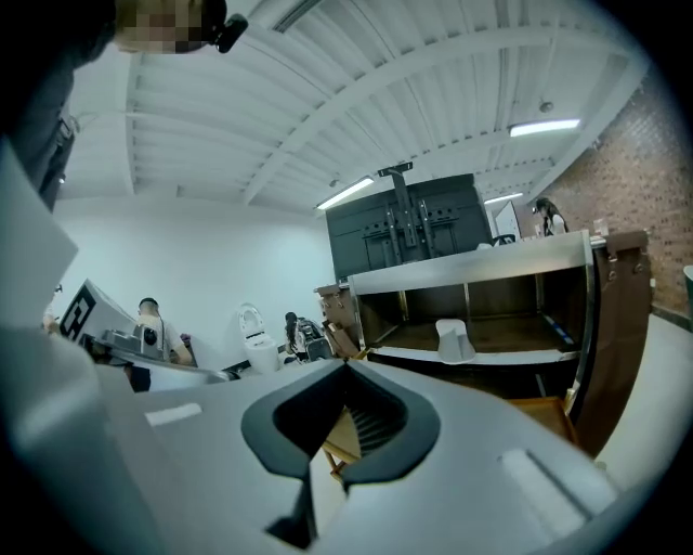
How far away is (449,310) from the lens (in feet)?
2.623

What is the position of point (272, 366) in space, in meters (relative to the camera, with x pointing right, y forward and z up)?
(-1.055, 1.977, -1.234)

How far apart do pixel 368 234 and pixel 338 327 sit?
695 mm

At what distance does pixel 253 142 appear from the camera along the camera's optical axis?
1527mm

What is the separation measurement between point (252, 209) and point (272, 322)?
2.057 m

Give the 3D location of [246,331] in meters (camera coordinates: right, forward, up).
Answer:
(-1.445, 2.030, -0.756)

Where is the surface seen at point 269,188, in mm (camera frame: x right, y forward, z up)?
(-1413, 2525, 1586)

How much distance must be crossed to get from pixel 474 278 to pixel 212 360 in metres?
2.840

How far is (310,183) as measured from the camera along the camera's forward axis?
274.4 cm

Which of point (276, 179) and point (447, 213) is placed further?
point (276, 179)

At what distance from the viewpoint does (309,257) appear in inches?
135.33

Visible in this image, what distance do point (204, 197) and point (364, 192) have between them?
301.1 centimetres

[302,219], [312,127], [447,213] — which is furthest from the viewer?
[302,219]

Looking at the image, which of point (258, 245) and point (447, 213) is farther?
point (258, 245)

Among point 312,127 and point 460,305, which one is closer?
point 460,305

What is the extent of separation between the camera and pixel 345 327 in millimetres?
681

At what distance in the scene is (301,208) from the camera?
3.483 meters

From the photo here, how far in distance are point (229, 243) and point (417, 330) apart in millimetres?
2814

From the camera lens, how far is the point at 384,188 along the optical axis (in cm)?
324.2

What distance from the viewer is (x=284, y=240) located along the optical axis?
120.09 inches

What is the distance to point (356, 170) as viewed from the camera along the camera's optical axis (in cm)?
265.3

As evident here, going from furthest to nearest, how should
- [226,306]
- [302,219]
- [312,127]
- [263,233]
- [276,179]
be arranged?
[302,219]
[263,233]
[276,179]
[226,306]
[312,127]

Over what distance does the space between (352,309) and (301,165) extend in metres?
2.539
